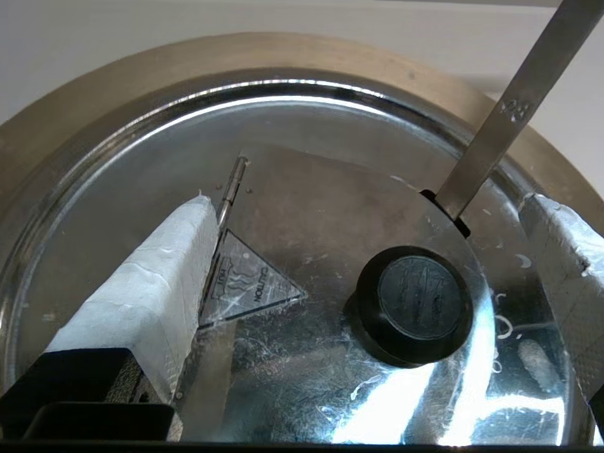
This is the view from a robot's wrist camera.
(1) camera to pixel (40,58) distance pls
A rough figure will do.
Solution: Roughly 23 centimeters from the viewpoint.
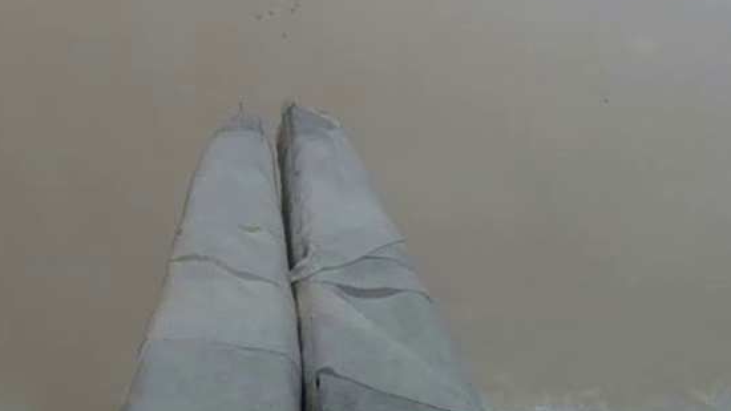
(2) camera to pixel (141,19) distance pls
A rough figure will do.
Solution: Roughly 29 centimeters from the viewpoint.
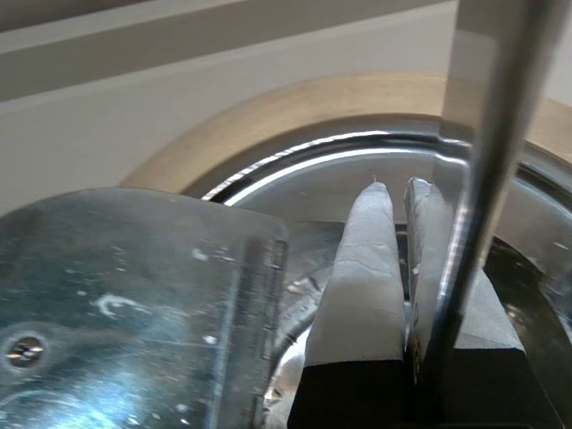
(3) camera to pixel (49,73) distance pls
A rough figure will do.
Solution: Roughly 29 centimeters from the viewpoint.
